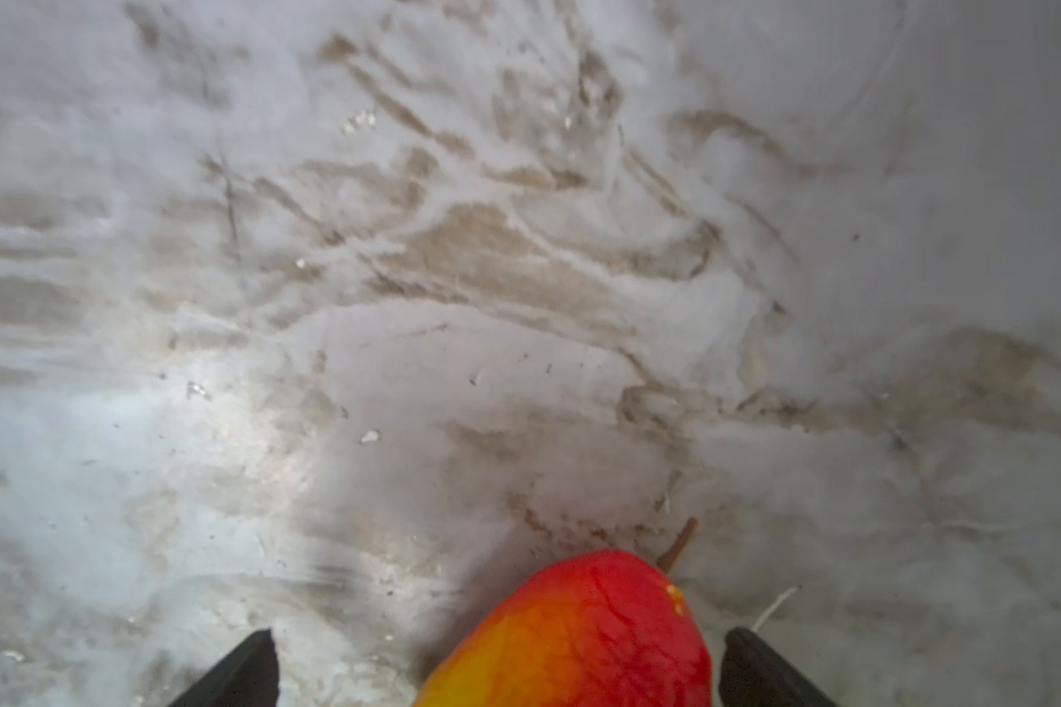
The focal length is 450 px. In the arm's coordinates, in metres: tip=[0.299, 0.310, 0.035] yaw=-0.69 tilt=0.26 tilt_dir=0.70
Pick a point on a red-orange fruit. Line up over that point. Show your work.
Red-orange fruit: pixel (564, 694)
Spot straight below the gripper: (497, 653)
Error right in the image: about 0.011 m
Error up in the image: about 0.003 m
Image right, in the arm's axes = (cos(yaw), sin(yaw)) = (cos(-0.69), sin(-0.69)) = (0.771, -0.637)
Image up, in the arm's axes = (-sin(yaw), cos(yaw)) = (0.637, 0.771)
Move = error right * image right + error up * image up = 0.011 * (0.771, -0.637) + 0.003 * (0.637, 0.771) = (0.010, -0.005) m
New position = tip + move = (0.299, 0.310) + (0.010, -0.005) = (0.309, 0.305) m
Distance to move = sqrt(0.010^2 + (-0.005)^2) = 0.011 m
Lined up to begin with (within 0.02 m)? 0.011 < 0.02, so yes
